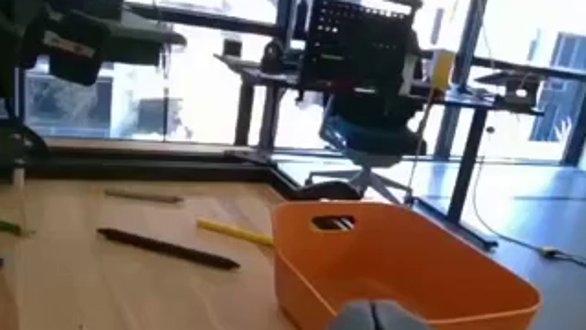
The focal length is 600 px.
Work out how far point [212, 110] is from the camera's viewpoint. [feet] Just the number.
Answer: 12.4
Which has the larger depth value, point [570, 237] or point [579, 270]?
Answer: point [570, 237]
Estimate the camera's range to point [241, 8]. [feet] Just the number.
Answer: 12.4
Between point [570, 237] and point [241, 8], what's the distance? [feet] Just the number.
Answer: 8.2
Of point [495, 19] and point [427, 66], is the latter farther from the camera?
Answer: no
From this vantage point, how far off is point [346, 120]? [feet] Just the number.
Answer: 10.6
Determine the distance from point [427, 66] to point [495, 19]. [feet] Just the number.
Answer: 5.9
